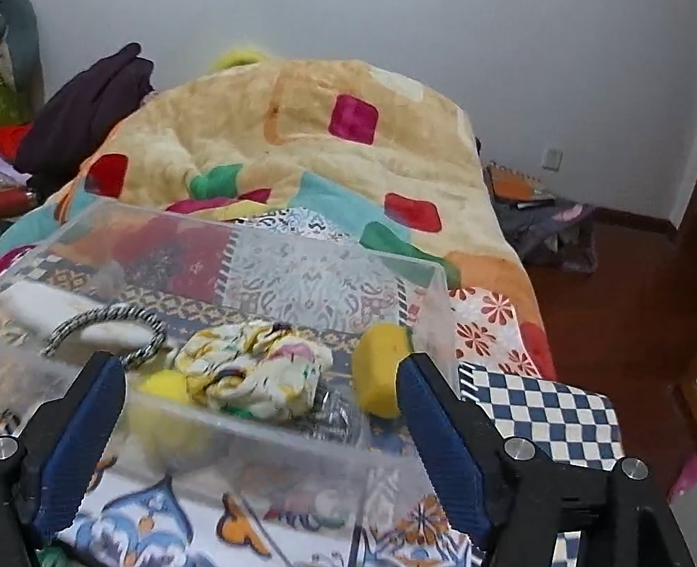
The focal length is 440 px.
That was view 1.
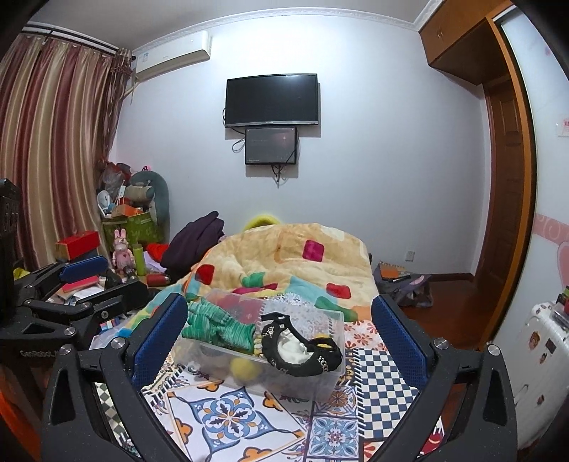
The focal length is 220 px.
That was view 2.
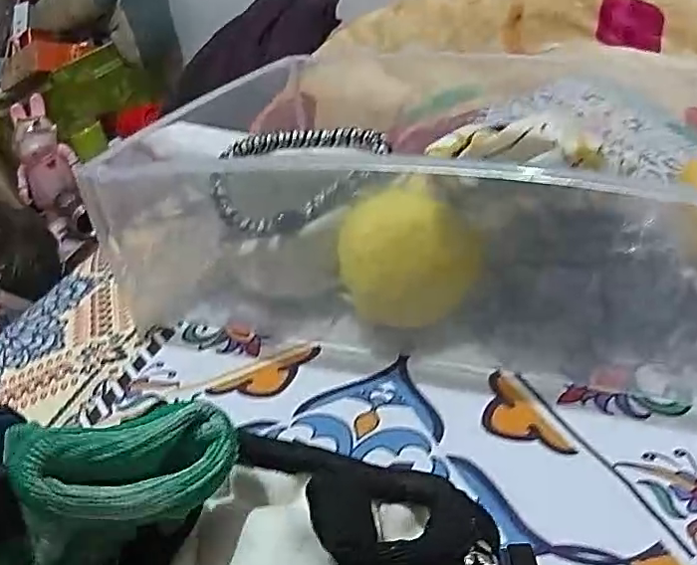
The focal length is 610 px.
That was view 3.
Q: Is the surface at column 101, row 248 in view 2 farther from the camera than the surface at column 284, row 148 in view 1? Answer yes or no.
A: yes
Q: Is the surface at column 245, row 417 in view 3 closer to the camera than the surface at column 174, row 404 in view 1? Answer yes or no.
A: no
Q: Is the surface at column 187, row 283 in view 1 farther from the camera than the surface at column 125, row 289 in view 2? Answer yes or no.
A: yes
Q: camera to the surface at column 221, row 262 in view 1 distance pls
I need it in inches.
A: 12.4 in
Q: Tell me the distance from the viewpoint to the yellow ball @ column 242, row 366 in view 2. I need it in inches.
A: 10.0 in
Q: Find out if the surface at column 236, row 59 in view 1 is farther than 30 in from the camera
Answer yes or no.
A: yes
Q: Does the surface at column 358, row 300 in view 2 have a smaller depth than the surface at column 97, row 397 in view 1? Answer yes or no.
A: no
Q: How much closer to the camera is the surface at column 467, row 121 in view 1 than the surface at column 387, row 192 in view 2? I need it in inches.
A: 28.6 in
